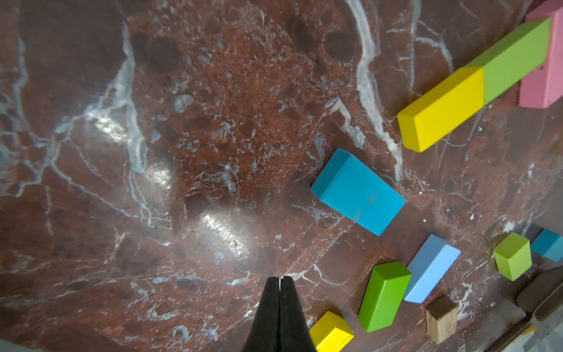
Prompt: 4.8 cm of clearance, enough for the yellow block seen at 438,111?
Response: yes

